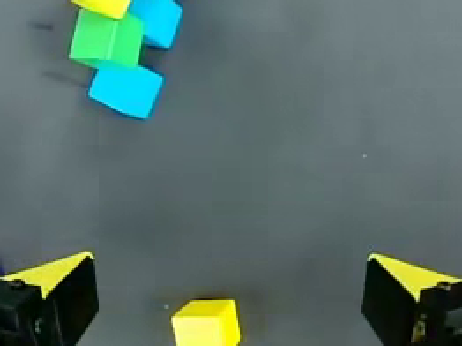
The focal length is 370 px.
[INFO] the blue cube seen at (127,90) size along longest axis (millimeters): 41
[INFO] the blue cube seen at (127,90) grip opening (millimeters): 26
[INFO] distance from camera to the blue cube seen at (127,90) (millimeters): 213
